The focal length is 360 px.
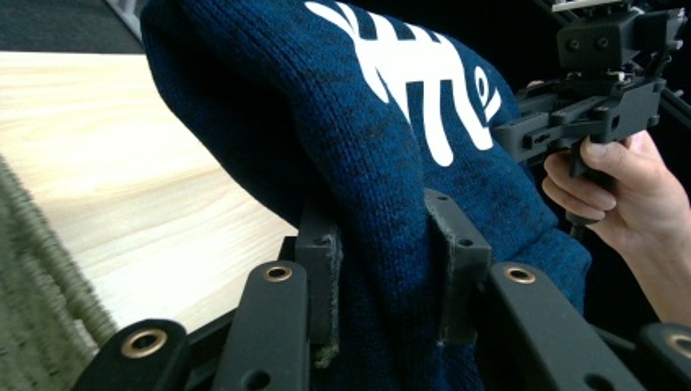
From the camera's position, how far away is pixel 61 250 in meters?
0.148

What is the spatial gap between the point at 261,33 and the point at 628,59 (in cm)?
26.3

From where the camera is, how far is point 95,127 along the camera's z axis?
0.341m

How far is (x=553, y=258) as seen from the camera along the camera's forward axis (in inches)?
6.51

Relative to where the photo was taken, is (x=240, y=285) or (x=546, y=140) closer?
(x=546, y=140)

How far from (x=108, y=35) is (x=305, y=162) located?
2.002 m

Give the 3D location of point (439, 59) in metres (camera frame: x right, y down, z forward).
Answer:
(0.043, -0.063, 0.164)

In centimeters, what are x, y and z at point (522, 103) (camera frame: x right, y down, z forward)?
(12.3, -6.5, 24.6)

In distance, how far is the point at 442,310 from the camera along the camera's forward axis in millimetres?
79

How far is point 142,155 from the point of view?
0.349 m

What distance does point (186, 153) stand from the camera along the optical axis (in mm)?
381

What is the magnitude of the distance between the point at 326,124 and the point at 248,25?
1.03 inches

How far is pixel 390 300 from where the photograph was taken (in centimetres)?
8.1

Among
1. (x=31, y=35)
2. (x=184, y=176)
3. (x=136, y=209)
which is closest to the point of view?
(x=136, y=209)

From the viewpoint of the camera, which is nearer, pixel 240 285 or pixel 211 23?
pixel 211 23

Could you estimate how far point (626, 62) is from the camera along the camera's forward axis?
232 mm

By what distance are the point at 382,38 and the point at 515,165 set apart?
102mm

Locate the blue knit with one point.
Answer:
(359, 139)
